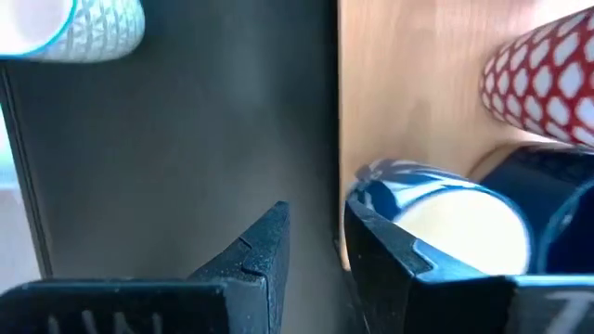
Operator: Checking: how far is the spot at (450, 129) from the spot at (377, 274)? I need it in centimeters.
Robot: 21.1 centimeters.
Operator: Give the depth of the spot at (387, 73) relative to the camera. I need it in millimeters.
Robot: 234 millimeters.
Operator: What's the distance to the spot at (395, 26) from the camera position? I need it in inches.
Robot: 8.9 inches.
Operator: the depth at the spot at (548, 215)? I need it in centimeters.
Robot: 18.6 centimeters.
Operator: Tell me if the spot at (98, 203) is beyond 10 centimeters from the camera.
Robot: Yes.
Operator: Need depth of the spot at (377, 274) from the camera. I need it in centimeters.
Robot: 7.6 centimeters.
